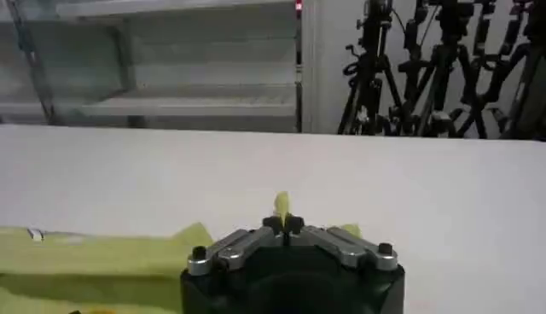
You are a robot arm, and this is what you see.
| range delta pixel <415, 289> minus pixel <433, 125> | -85.3 centimetres. |
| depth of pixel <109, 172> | 42.4 centimetres. |
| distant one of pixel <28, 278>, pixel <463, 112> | Pixel <463, 112>. |
